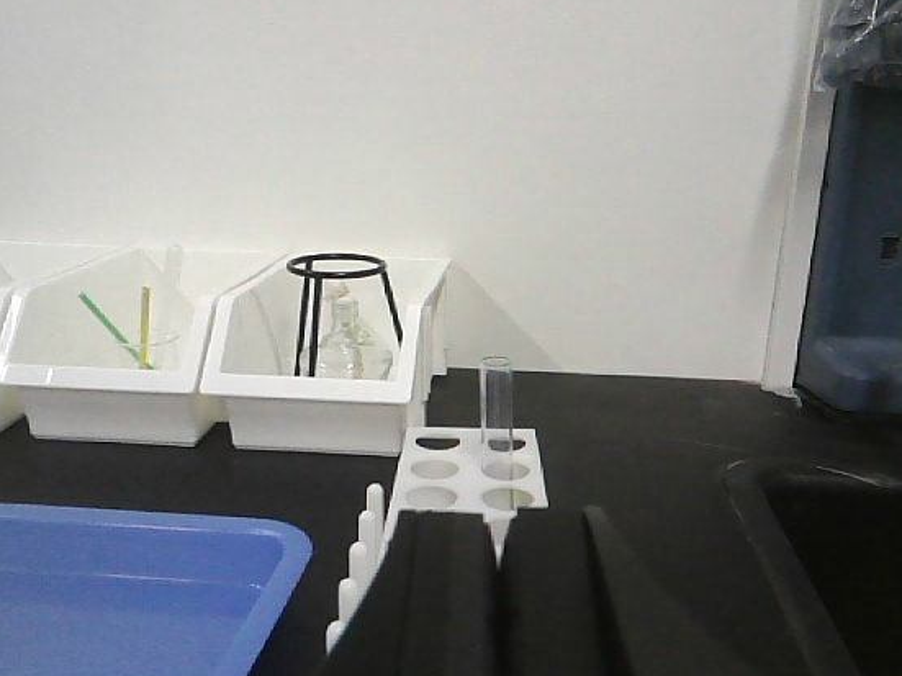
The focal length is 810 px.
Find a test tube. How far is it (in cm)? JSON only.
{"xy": [493, 377], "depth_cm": 37.3}
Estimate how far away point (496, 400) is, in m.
0.379
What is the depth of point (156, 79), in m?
0.751
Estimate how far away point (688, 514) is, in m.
0.544
